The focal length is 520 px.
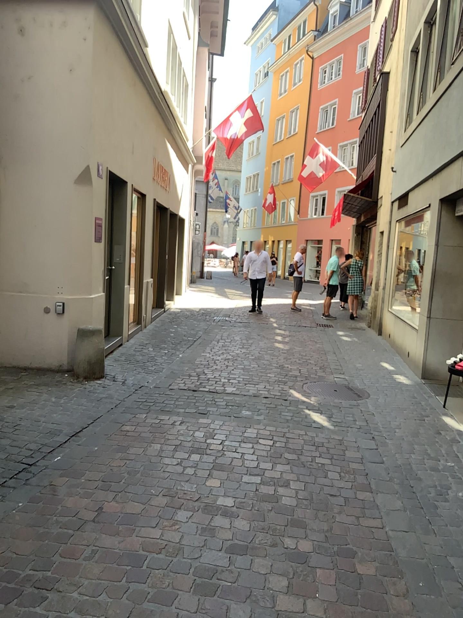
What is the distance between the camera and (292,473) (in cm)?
343

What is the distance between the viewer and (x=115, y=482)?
3.10 metres

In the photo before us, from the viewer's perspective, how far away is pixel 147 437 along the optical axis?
12.8 ft

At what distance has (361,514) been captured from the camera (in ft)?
9.63

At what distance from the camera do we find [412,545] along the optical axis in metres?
2.66

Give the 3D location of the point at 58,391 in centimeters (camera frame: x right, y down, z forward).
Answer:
(-164, 79, 487)

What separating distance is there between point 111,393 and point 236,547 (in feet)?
9.07

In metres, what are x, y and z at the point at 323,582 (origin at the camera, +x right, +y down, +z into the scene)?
(0.40, 1.22, 2.29)

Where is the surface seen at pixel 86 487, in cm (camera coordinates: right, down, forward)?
(-85, 105, 301)

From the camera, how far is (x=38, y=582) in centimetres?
215

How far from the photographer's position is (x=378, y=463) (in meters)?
3.70

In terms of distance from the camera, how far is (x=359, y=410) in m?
4.90

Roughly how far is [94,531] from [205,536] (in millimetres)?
547

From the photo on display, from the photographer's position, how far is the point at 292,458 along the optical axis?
367cm

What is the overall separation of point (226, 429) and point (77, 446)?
1180 mm
